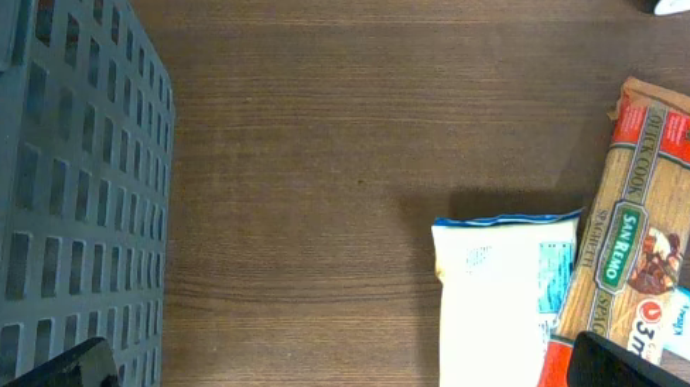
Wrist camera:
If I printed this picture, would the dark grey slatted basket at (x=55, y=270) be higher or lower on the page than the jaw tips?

Higher

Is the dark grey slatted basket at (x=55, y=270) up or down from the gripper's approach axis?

down

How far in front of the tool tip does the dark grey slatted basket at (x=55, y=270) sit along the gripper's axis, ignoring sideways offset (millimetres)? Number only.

98

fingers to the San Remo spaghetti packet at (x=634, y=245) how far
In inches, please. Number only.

14.4

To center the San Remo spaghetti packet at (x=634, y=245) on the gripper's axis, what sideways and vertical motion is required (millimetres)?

236 to the right; 126 down

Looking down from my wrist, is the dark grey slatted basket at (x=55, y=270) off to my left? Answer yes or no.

Yes

